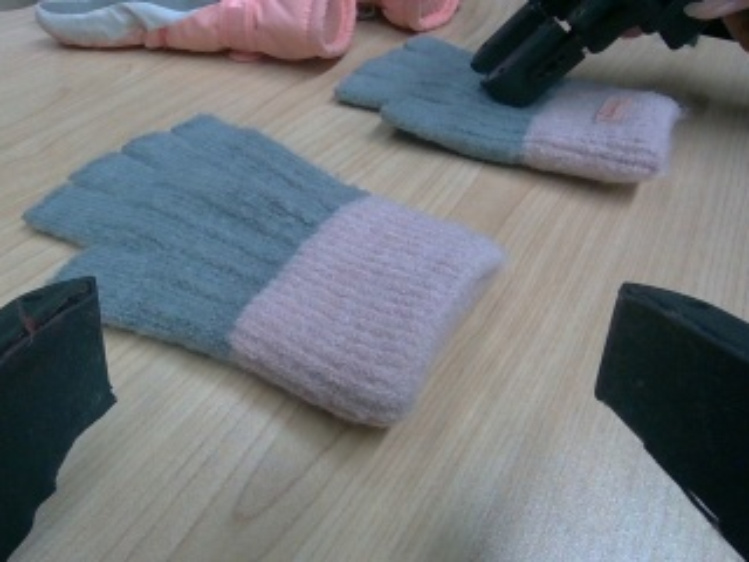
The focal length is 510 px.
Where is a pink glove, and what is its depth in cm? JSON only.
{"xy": [291, 29], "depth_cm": 27.2}
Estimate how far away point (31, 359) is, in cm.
7.1
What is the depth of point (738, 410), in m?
0.064
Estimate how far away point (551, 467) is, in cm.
12.8
